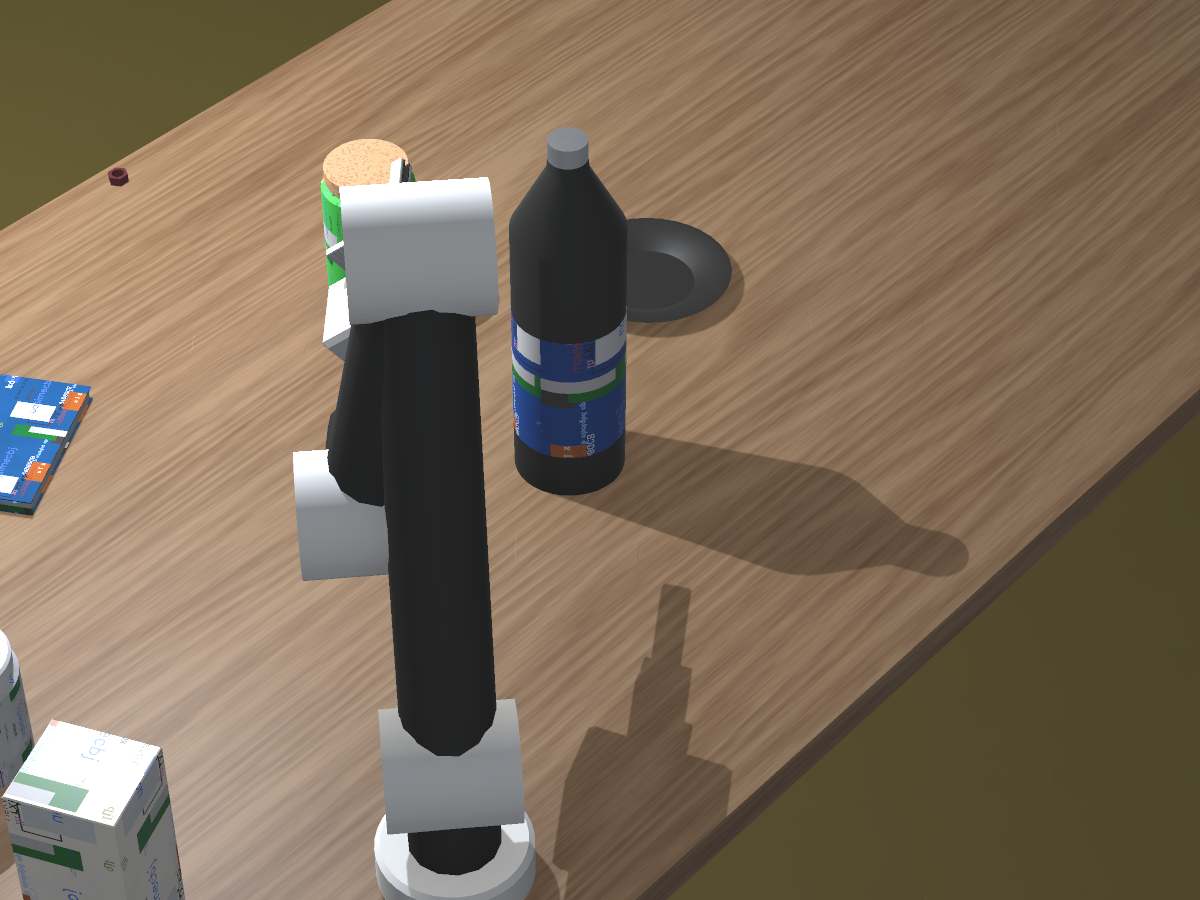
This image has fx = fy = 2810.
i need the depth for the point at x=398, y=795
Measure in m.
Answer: 1.81
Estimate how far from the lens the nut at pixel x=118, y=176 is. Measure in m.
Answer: 2.51
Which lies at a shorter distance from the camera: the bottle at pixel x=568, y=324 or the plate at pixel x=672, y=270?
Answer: bottle
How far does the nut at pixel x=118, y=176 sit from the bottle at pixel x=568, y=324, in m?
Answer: 0.61
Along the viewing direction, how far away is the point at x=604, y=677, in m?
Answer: 2.06
